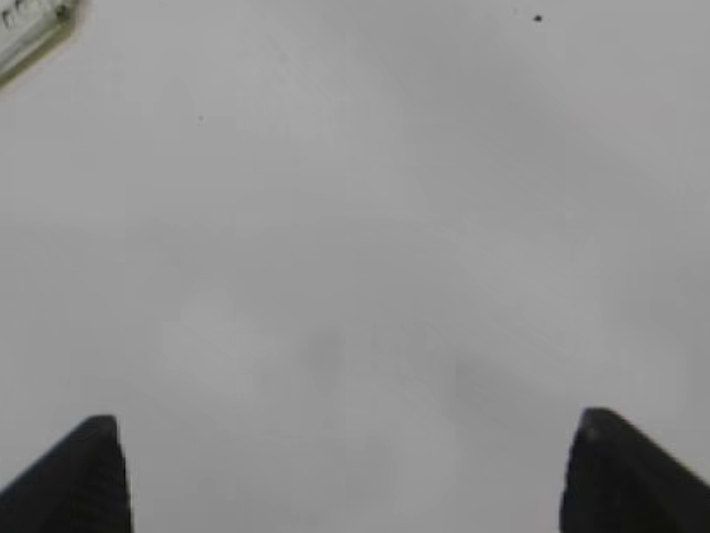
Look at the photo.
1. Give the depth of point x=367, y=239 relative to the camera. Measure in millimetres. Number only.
254
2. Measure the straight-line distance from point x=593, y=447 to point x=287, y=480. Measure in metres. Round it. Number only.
0.18
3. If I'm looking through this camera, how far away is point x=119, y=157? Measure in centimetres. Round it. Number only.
25
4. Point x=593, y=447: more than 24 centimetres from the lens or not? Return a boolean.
false
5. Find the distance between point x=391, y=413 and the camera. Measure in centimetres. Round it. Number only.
27
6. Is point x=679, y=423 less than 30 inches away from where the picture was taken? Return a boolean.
true
